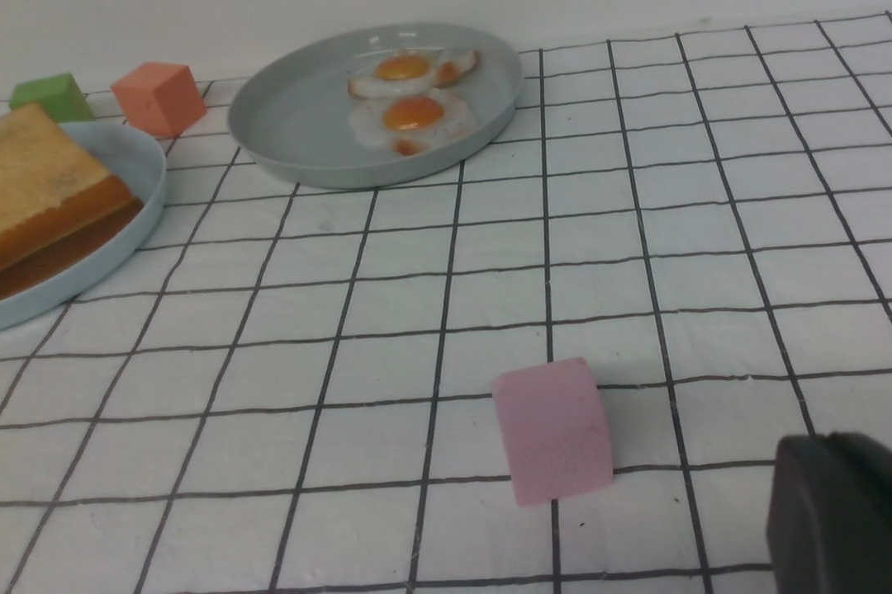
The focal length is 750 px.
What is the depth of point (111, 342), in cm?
35.6
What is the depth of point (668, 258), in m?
0.358
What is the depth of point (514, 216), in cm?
39.6
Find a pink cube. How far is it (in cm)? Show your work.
Location: (547, 394)
Endpoints: (540, 366), (569, 496)
Apparent span = sqrt((569 - 540)^2 + (496 - 366)^2) = 133 px
Physical span ≈ 4.7 cm
Distance from the camera = focal length * physical span / apparent span = 750 * 4.7 / 133 = 26.5 cm
